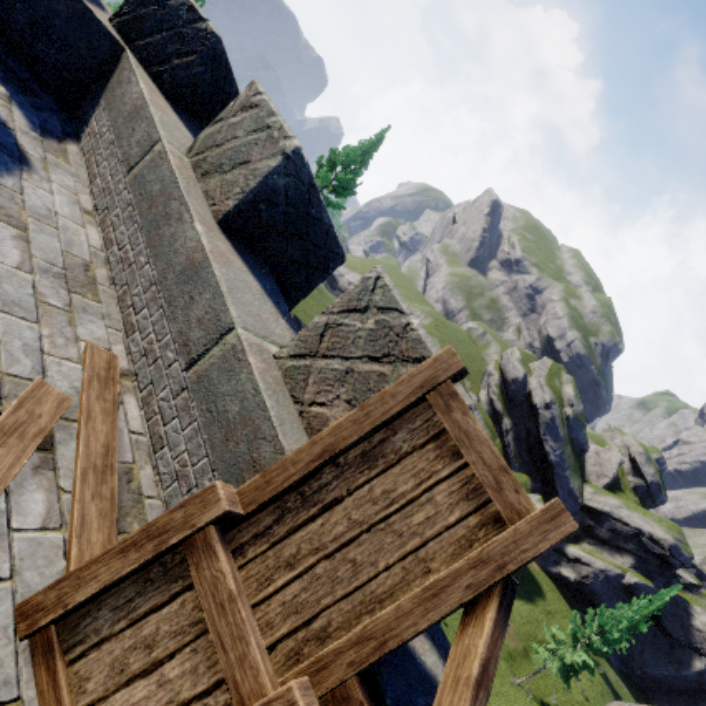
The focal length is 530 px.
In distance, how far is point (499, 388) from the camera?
191 ft

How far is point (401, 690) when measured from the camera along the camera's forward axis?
2.54 m

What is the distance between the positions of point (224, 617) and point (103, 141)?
18.6 ft

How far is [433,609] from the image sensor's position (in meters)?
2.30

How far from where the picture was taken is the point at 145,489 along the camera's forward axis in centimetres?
373

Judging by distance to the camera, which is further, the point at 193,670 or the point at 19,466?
the point at 19,466

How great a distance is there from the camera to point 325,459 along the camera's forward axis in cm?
279

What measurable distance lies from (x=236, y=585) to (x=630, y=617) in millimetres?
40615

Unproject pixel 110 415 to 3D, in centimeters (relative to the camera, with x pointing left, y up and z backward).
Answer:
(164, -44, -387)

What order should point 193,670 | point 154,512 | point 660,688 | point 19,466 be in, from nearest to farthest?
1. point 193,670
2. point 19,466
3. point 154,512
4. point 660,688

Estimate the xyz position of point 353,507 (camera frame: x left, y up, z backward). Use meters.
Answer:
(-0.02, -0.79, -2.69)

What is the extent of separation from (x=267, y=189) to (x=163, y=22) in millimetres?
3329

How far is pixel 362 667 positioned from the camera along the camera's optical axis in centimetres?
233

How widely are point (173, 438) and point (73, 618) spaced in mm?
1471

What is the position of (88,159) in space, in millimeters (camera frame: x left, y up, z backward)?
(2865, 2120, -6320)

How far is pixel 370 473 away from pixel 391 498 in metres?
0.18

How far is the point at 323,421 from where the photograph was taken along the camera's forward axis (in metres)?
3.57

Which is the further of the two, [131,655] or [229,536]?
[229,536]

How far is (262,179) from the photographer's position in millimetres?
4928

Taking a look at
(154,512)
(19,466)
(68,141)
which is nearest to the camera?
(19,466)

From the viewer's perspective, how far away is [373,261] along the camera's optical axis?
79556mm

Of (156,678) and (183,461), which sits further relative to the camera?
(183,461)

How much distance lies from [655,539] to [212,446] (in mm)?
57663
